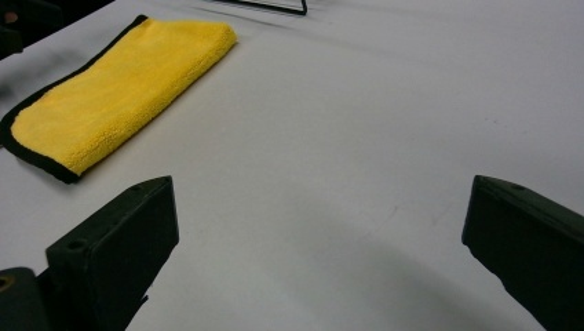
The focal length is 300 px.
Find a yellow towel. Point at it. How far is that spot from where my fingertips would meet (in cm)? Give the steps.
Where the fingertips would meet: pixel (315, 182), depth ~ 11.2 cm
Yellow towel: pixel (77, 119), depth ~ 25.8 cm
Ahead = object depth - fingertip depth = 25.8 - 11.2 = 14.6 cm
Right of the fingertips ~ -19.4 cm
Down from the fingertips ~ -4.6 cm
Straight-line distance = sqrt(ahead**2 + right**2 + down**2) = sqrt(14.6**2 + (-19.4)**2 + (-4.6)**2) = 24.7 cm
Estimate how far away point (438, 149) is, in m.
0.167
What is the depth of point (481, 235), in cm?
8.1
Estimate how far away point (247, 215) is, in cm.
17.0
